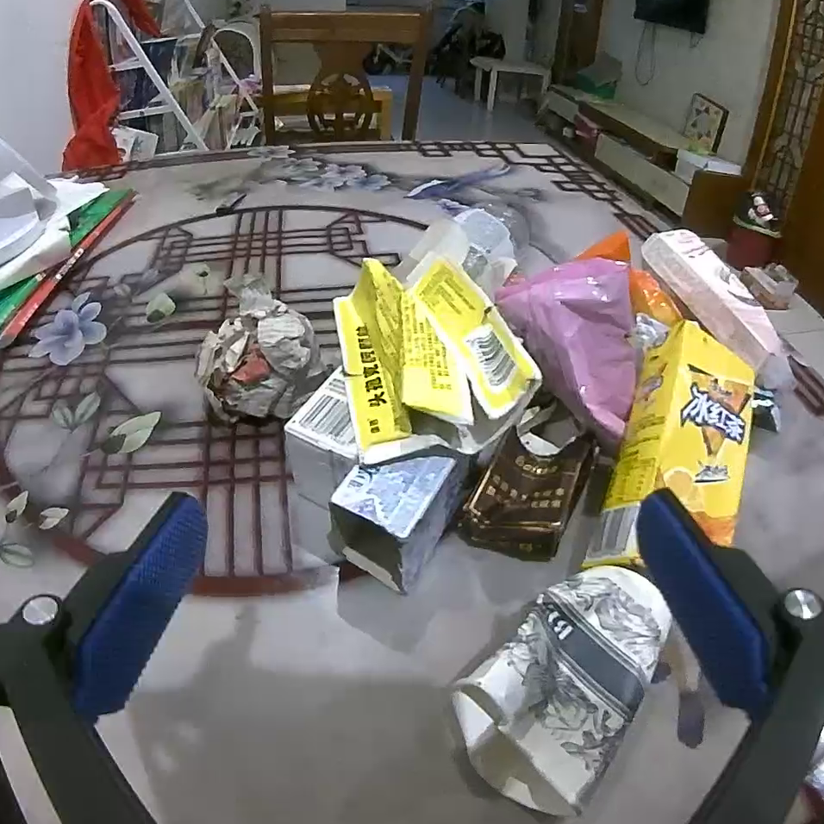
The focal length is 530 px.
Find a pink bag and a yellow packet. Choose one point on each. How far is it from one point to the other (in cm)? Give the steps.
Pink bag: at (573, 315), depth ≈ 25.5 cm
Yellow packet: at (693, 405), depth ≈ 22.6 cm
Difference across the image ≈ 6.8 cm
Depth difference = 25.5 - 22.6 = 2.9 cm
Straight-line distance = √(difference across the image² + depth difference²) = √(6.8² + 2.9²) = 7.4 cm
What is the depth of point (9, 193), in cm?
37.2
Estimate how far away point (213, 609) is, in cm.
20.5
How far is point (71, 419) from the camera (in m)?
0.284
